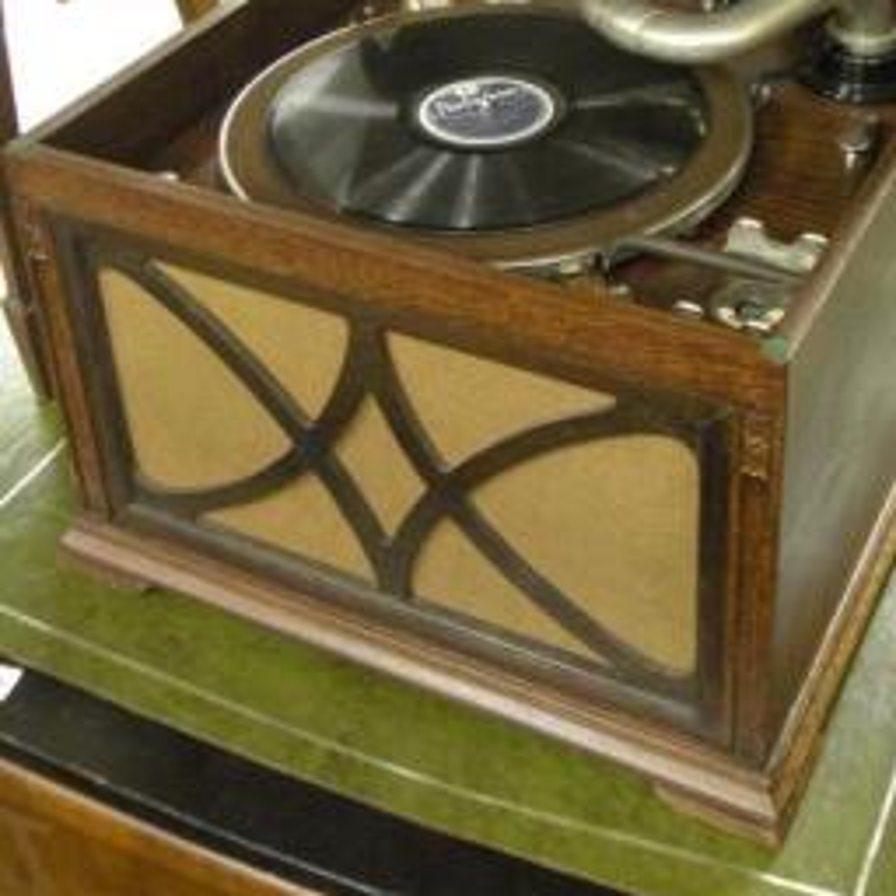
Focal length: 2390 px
Tell me the distance from the viewpoint to the record label near x=488, y=113.
A. 3.9 meters
B. 2.3 meters
C. 1.4 meters

C. 1.4 meters

What is the distance between the camera and the chrome tonearm elbow?
A. 1.3 meters
B. 2.0 meters
C. 2.9 meters
D. 4.3 meters

A. 1.3 meters

